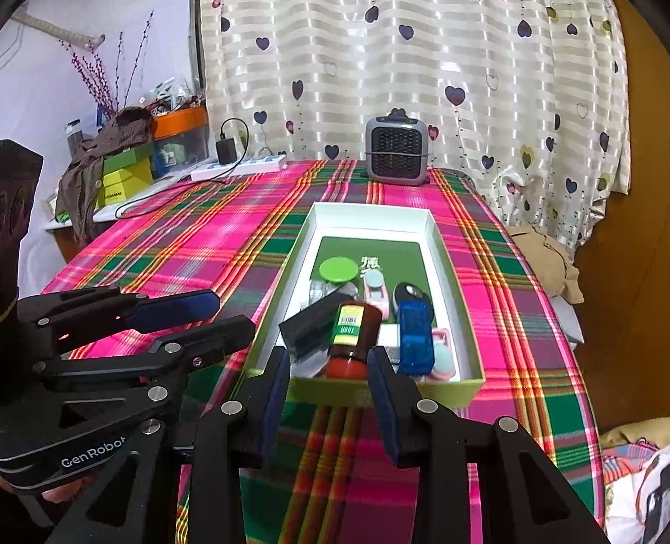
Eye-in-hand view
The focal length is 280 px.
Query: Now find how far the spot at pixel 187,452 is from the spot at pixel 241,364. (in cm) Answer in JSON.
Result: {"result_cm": 14.0}
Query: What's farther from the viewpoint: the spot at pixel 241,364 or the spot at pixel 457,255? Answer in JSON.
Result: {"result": "spot at pixel 457,255"}
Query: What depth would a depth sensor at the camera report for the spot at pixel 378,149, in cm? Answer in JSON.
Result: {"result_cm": 47.6}
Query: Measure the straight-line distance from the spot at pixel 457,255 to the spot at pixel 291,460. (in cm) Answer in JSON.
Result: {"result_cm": 27.4}
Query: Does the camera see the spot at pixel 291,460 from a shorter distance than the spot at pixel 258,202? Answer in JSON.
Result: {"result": true}
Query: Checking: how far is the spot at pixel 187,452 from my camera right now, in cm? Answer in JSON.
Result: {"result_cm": 5.8}
